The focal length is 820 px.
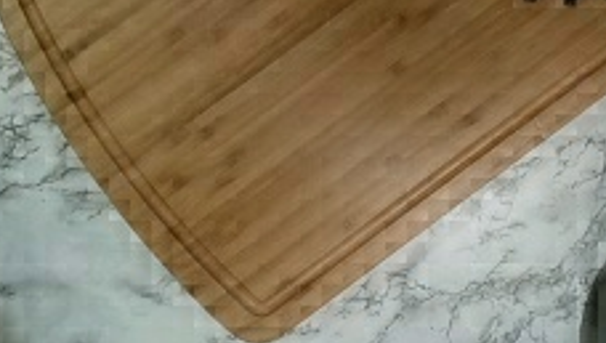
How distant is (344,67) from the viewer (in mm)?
491

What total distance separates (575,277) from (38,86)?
347mm

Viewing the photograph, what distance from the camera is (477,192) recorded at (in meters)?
0.50

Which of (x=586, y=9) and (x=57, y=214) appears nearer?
(x=586, y=9)

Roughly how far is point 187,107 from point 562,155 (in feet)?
0.75

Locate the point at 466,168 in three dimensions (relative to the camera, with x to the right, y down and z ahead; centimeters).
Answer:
(9.7, -0.1, 48.1)

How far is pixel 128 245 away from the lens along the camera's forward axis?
520 millimetres

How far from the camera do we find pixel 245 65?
50.0 centimetres

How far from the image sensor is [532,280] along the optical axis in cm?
49.2

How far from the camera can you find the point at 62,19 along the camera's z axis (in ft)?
1.70

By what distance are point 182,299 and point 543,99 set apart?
0.25m

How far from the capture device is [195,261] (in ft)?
1.67

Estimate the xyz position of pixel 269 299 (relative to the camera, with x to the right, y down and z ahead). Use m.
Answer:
(-0.019, 0.076, 0.502)

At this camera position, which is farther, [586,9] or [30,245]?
[30,245]

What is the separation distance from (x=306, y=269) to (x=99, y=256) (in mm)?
128

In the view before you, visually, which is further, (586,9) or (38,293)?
(38,293)

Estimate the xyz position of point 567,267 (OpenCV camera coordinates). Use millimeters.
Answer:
(161, 59, 489)

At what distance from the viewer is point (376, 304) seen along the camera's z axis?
1.659 feet

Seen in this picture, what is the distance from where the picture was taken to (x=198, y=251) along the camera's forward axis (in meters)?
0.51

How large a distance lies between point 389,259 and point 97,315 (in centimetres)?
18.0

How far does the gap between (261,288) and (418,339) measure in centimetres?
10.0
